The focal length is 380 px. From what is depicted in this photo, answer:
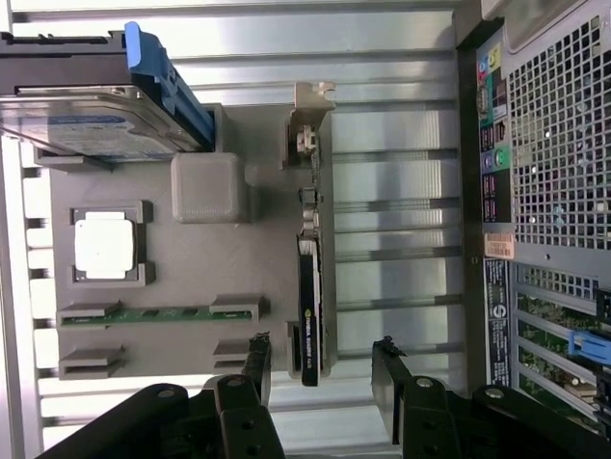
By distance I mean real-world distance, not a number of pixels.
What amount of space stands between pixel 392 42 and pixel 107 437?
1.038 feet

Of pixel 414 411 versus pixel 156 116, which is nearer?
pixel 414 411

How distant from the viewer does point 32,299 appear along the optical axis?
0.30m

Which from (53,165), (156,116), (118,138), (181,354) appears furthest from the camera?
(181,354)

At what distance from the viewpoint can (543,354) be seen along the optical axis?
25.4 centimetres

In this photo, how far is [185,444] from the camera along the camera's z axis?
0.304 ft

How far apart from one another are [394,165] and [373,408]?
0.655 ft

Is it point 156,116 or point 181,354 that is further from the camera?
point 181,354

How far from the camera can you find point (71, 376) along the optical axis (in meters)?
0.27

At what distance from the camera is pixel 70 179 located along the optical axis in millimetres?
291

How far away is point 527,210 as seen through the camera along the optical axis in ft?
0.78

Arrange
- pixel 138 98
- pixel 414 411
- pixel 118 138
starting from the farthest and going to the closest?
pixel 118 138
pixel 138 98
pixel 414 411

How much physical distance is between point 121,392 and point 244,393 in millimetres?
258

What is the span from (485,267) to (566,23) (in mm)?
167

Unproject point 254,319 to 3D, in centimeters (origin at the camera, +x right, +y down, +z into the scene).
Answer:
(-3.6, 6.5, 27.3)

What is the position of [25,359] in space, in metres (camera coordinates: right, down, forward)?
(-0.225, 0.104, 0.300)

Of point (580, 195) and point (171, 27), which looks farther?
point (171, 27)

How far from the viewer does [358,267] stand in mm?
308

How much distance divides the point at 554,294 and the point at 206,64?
293 mm

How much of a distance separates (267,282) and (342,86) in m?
0.17

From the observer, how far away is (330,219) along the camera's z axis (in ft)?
0.99

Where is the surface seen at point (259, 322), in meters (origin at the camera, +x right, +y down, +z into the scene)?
(-0.036, 0.074, 0.299)

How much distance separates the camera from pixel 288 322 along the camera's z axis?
298 millimetres
